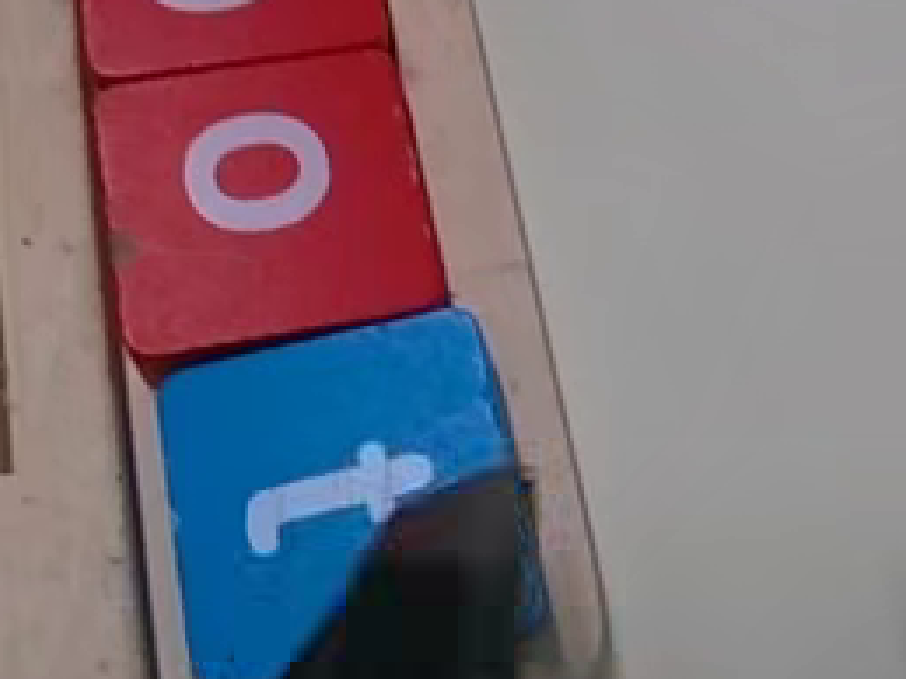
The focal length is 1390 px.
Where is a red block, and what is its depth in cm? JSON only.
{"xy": [264, 187], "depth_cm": 12.8}
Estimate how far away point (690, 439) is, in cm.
13.4
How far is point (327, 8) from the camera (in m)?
0.14
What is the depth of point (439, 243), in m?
0.13
